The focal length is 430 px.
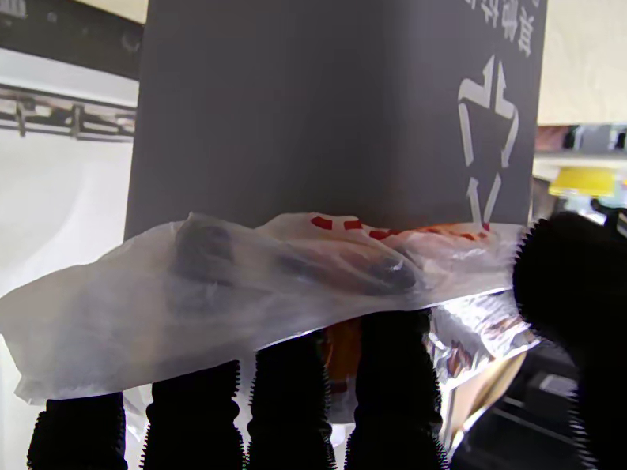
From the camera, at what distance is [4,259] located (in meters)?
0.388

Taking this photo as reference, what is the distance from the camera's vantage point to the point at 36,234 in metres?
0.412

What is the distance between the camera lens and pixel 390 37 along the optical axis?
0.143 meters

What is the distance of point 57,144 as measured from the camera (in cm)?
42.9

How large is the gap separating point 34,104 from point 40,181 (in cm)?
7.4

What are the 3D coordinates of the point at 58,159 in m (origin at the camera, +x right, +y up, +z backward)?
(-0.260, 0.077, -0.431)

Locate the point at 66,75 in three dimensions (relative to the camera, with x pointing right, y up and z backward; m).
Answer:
(-0.254, 0.164, -0.436)

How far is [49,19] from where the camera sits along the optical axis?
42.1 centimetres

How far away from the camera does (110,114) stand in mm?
473

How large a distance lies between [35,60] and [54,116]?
5.4cm

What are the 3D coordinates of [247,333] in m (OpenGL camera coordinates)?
(-0.016, -0.023, -0.100)

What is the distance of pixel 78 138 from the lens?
1.466ft

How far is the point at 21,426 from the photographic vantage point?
1.305ft

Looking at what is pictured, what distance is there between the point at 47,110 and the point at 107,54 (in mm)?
97

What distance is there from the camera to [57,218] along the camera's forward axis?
42.8 centimetres

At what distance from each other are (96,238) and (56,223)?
4.5 cm
